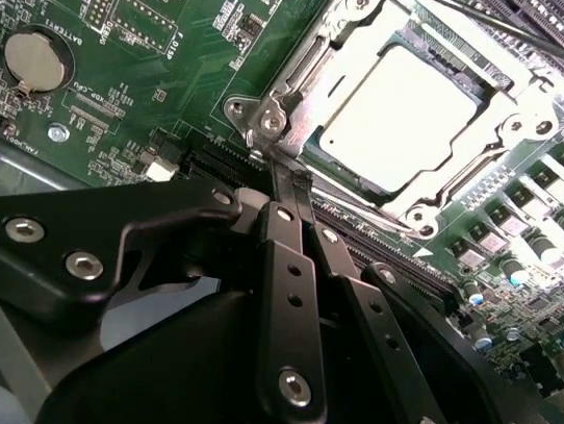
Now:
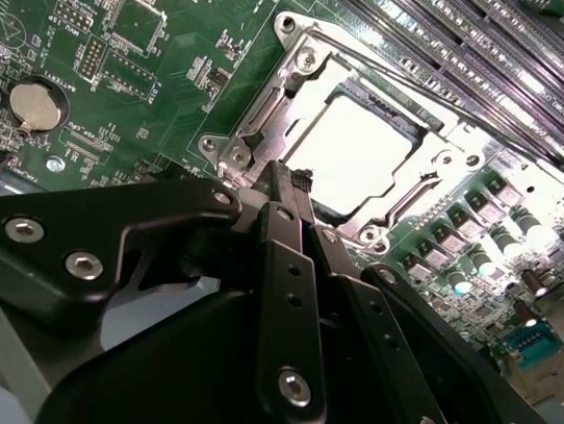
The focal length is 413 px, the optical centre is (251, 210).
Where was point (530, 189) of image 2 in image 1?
out of view
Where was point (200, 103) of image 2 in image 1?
[228, 58]
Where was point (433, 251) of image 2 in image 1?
[490, 235]
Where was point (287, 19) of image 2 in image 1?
out of view
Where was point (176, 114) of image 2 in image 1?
[199, 71]
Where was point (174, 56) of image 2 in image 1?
[199, 0]
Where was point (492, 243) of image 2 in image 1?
[556, 226]
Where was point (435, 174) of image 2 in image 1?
[499, 144]
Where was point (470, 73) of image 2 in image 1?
[552, 19]
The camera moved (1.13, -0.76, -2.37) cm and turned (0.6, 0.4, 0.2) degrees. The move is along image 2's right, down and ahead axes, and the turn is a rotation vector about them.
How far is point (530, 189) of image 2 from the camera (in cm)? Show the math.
In image 1: out of view, so can't triangulate
Depth by eye ~ 17.6 cm
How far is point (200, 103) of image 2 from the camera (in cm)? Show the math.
In image 1: (228, 58)
Lens distortion: small
With the camera's turn undone = (228, 58) rotated by (-0.6, -0.4, -0.2) degrees = (225, 63)
Parallax in y = 63 - 103 = -40 px
Pixels from centre = 63 - 210 = -147 px
Depth = (focal length * move down - pixels from centre * move ahead) / parallax = (413 * (-0.76) - (-147) * (-2.37)) / (-40) = (-313.88 - 348.39) / (-40) = -662.27 / (-40) = 16.6 cm
